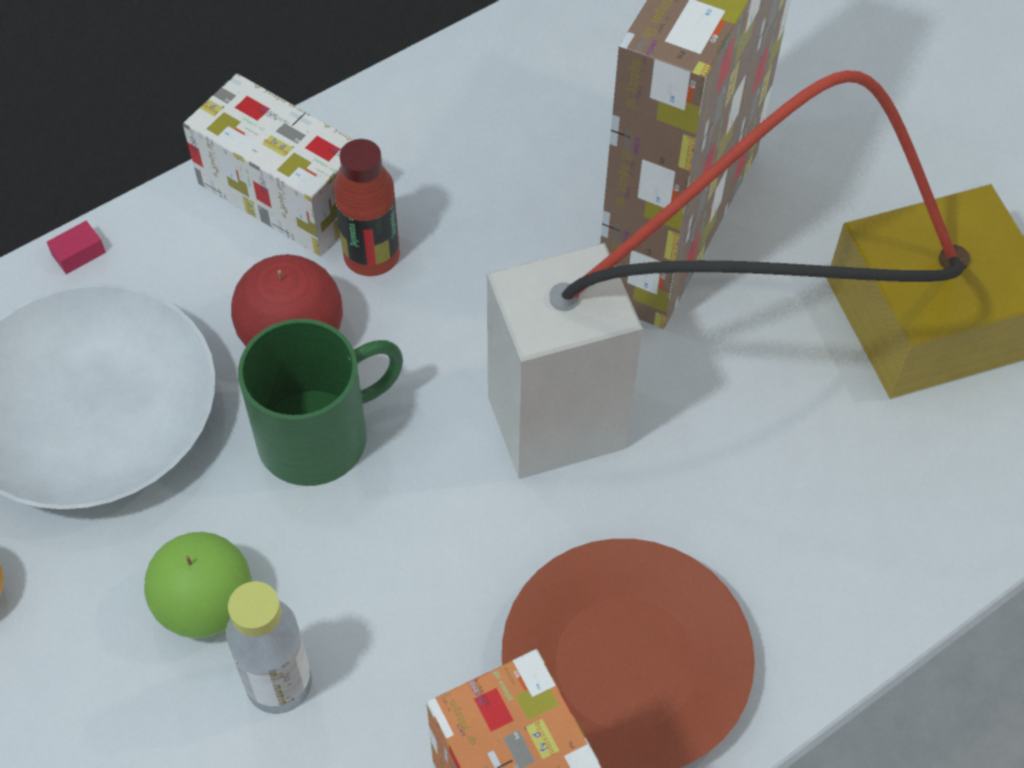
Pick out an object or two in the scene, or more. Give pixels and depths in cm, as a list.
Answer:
- bowl (97, 394): 114.7 cm
- bottle (267, 649): 94.4 cm

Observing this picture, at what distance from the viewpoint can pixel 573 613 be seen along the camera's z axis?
41.68 inches

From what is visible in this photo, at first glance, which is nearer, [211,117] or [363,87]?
[211,117]

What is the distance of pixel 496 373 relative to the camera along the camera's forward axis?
42.79 inches

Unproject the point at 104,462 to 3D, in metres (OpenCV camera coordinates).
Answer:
(-0.291, 0.056, 1.117)

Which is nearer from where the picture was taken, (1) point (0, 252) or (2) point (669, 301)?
(2) point (669, 301)

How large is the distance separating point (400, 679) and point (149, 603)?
0.563 feet

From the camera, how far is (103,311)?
45.83 inches

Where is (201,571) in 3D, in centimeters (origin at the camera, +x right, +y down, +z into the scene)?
(-20.0, 12.1, 100.8)

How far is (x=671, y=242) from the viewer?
3.595ft

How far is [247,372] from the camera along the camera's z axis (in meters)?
1.071

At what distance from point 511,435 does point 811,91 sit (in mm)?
321

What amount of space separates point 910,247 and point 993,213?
0.073 meters

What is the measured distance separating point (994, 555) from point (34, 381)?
0.699 m

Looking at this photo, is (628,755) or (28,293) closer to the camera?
(628,755)

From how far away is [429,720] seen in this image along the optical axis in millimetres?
845

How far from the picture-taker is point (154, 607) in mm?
1015

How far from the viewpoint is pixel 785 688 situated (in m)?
1.037
